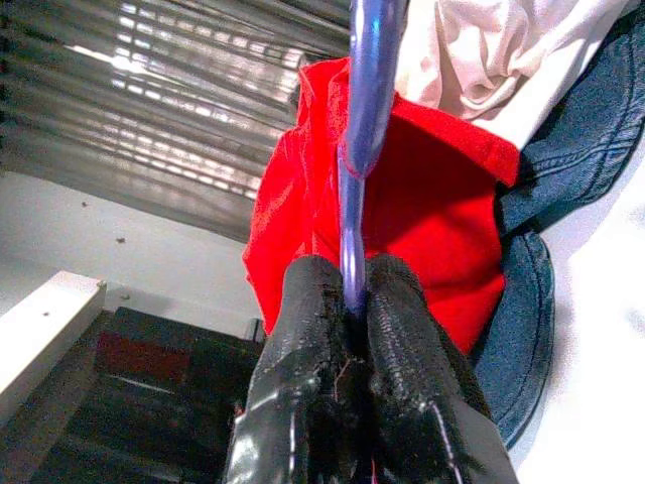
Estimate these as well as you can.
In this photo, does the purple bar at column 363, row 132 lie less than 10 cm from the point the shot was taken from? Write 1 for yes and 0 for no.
1
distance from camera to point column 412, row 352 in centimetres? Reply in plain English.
Maybe 6.1 cm.
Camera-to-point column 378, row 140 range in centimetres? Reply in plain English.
That's 6.5 cm.
